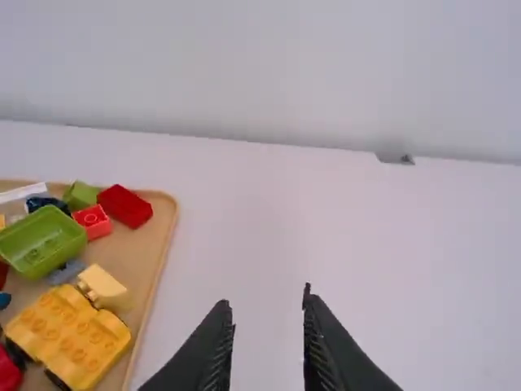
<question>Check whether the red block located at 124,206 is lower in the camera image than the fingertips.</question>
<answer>no</answer>
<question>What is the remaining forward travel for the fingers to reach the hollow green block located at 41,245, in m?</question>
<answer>0.186</answer>
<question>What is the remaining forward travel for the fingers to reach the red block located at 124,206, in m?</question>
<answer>0.268</answer>
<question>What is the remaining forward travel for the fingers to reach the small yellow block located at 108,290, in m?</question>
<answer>0.152</answer>
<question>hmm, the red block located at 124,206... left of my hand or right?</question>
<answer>left</answer>
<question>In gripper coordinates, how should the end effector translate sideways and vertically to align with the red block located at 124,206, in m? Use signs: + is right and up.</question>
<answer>(-0.172, -0.103)</answer>
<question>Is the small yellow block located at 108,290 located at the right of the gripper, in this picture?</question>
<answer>no</answer>
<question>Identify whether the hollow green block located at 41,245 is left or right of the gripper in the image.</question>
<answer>left</answer>
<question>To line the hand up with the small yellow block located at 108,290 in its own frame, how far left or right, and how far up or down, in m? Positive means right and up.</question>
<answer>(-0.146, -0.129)</answer>
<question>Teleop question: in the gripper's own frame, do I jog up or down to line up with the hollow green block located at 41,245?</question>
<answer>down</answer>
